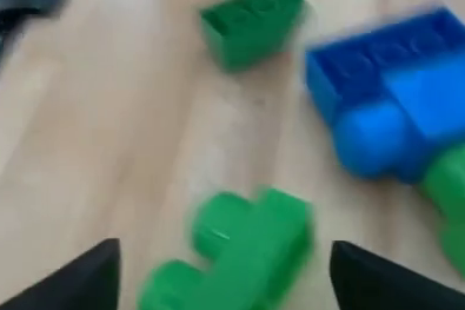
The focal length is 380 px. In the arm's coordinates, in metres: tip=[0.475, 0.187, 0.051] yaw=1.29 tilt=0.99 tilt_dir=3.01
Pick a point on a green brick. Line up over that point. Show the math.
Green brick: pixel (206, 308)
Going straight down, the gripper lands at: (234, 264)
Error right in the picture: about -0.009 m
Error up in the picture: about -0.013 m
Picture right, in the arm's axes = (cos(yaw), sin(yaw)) = (cos(1.29), sin(1.29)) = (0.277, 0.961)
Picture up, in the arm's axes = (-sin(yaw), cos(yaw)) = (-0.961, 0.277)
Move = error right * picture right + error up * picture up = -0.009 * (0.277, 0.961) + (-0.013) * (-0.961, 0.277) = (0.010, -0.012) m
Goal = tip + move = (0.475, 0.187) + (0.010, -0.012) = (0.485, 0.175) m
Length of the move = sqrt(0.010^2 + (-0.012)^2) = 0.016 m
Lined up before moving (within 0.02 m)? 0.016 < 0.02, so yes
